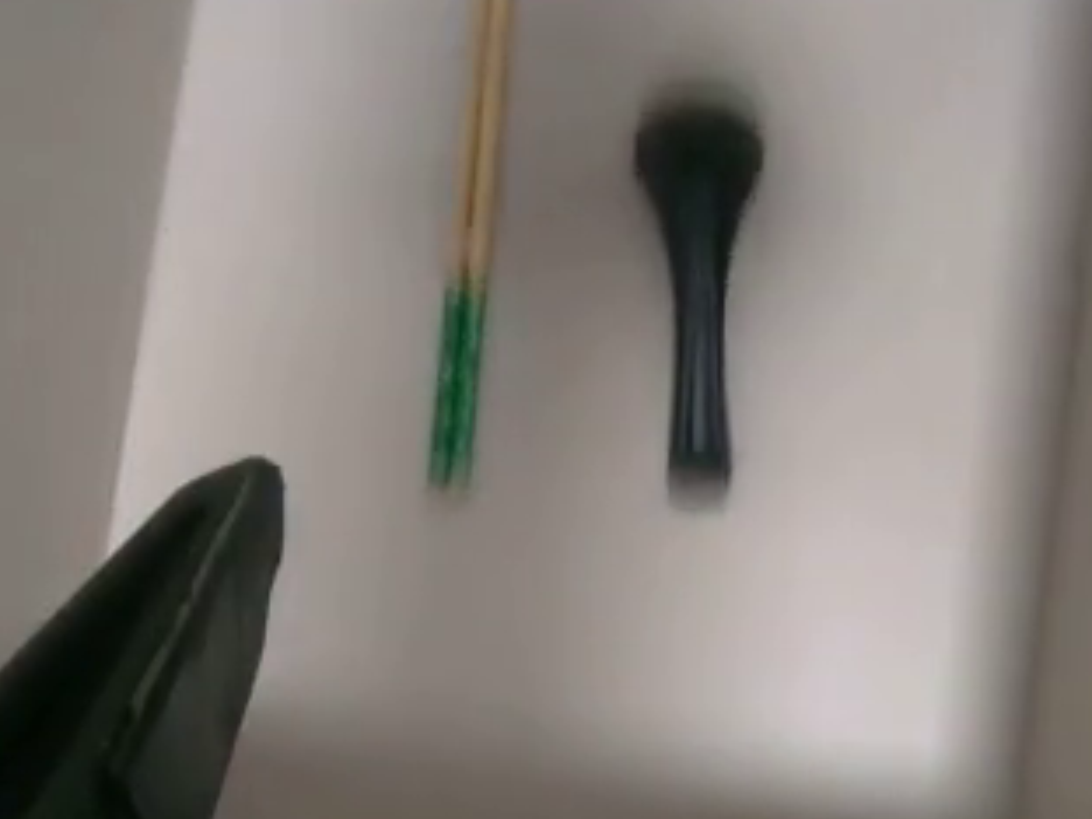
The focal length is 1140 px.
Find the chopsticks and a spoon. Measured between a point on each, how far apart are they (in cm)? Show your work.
Chopsticks: pixel (474, 190), depth ≈ 41.2 cm
Spoon: pixel (694, 295), depth ≈ 39.7 cm
Offset across the image ≈ 8.9 cm
Depth offset = 41.2 − 39.7 = 1.5 cm
Distance = √(offset across the image² + depth offset²) = √(8.9² + 1.5²) = 9.0 cm
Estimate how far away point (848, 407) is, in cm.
41.2
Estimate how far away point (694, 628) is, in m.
0.414
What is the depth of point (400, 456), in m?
0.415
